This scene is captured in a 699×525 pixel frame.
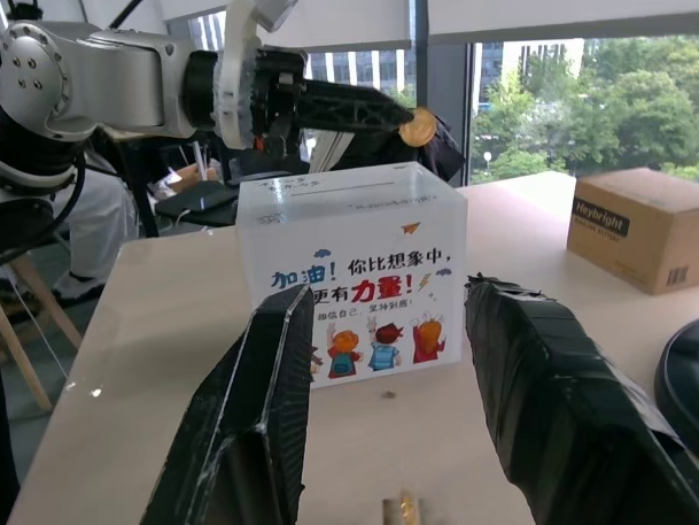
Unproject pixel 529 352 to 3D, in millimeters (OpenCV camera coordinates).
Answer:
(28, 14, 71)

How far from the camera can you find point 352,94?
293mm

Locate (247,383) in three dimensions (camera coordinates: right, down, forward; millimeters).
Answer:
(-15, 18, 67)

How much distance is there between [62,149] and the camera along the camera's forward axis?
0.306 m

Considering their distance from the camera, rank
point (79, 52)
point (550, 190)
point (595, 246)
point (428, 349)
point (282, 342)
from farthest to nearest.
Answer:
point (550, 190) > point (595, 246) > point (428, 349) > point (79, 52) > point (282, 342)

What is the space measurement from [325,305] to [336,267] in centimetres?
3.0

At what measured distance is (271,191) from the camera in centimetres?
34.1

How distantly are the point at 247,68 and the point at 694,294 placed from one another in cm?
46.0

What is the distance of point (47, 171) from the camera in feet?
1.028

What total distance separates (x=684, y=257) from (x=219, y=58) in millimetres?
448

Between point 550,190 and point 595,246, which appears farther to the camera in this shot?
point 550,190

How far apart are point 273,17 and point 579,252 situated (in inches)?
17.11

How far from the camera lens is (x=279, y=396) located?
0.223ft

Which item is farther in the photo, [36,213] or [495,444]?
[36,213]

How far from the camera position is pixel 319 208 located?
0.981 ft

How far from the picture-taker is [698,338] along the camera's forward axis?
0.359 m

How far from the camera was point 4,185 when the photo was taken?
1.016 feet
